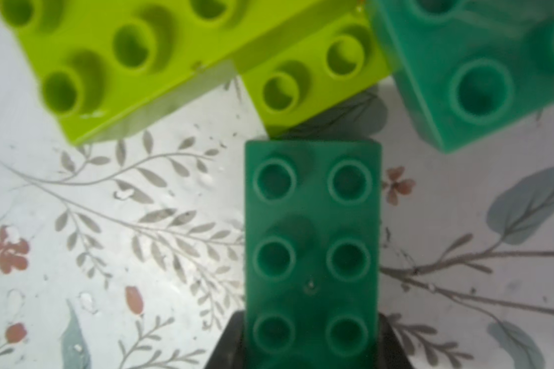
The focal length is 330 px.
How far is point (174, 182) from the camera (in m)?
0.106
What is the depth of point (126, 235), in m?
0.111
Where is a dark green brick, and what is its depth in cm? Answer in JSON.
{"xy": [311, 246], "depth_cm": 7.7}
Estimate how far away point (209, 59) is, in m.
0.067
